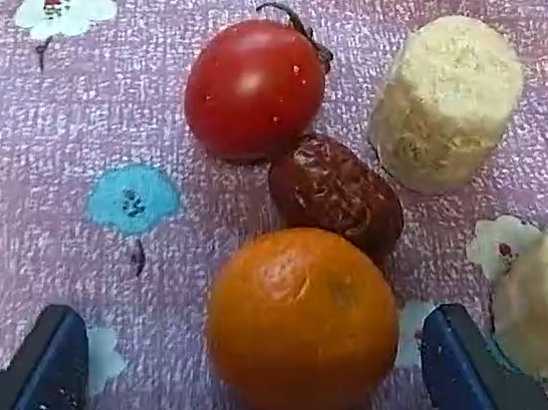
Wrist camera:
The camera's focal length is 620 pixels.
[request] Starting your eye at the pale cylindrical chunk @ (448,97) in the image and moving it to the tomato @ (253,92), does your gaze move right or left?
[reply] left
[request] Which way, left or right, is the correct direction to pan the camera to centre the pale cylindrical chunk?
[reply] right
